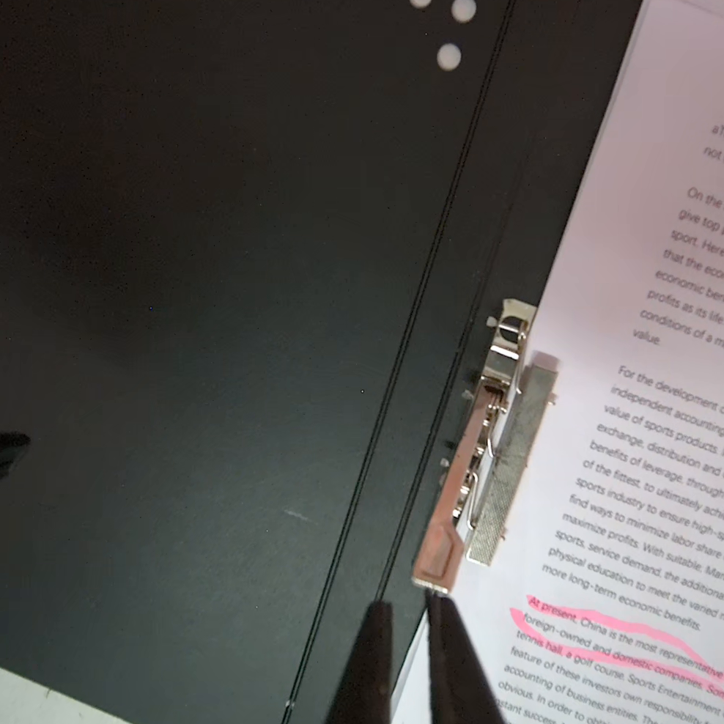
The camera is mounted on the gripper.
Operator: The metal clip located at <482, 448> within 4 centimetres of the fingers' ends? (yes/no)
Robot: no
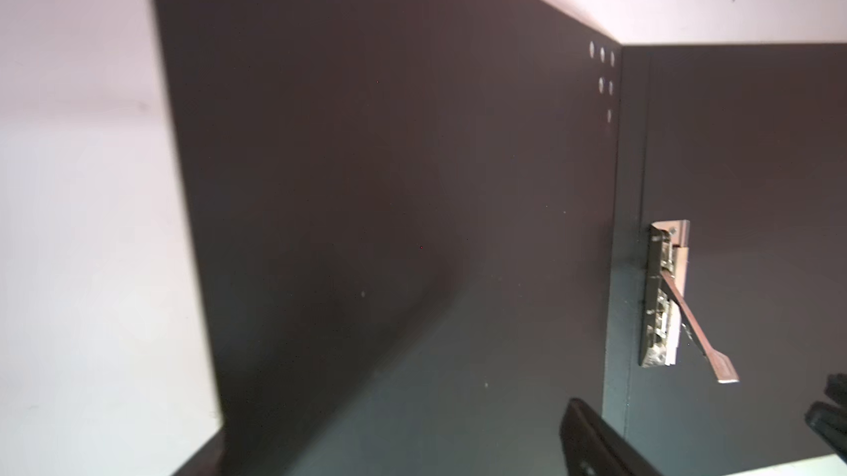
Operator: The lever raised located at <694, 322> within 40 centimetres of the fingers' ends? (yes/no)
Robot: yes
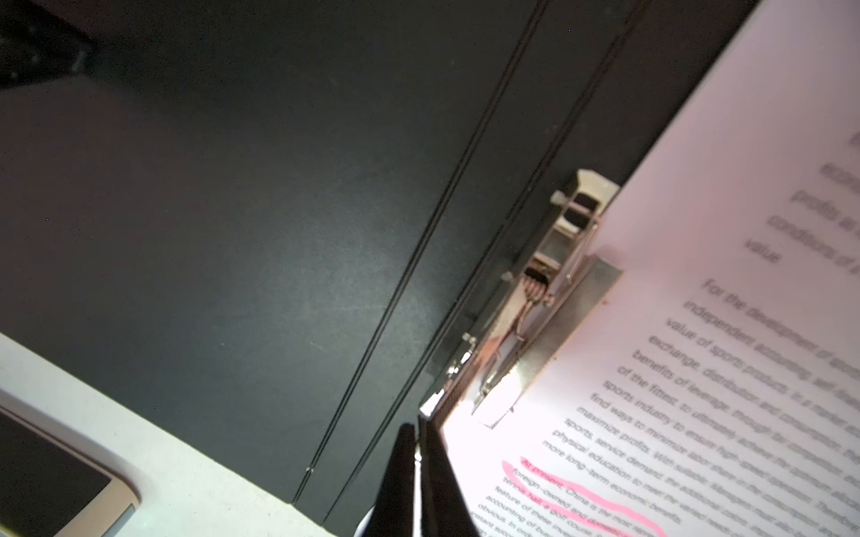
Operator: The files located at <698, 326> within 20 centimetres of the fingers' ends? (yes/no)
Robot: yes
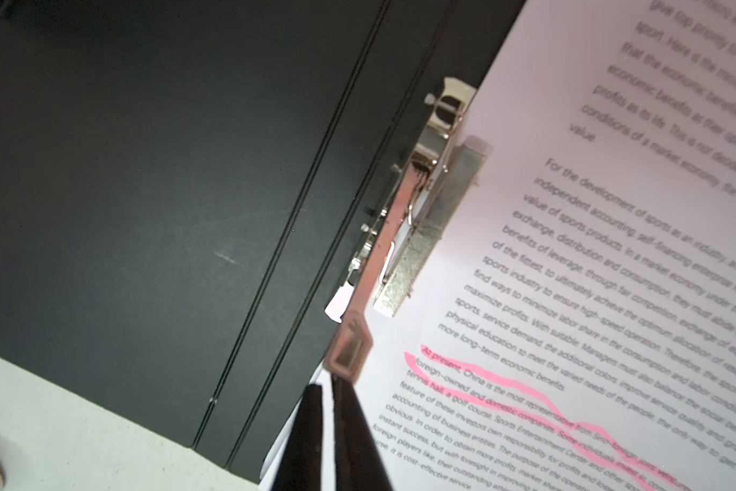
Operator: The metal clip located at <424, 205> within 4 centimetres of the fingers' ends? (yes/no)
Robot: no
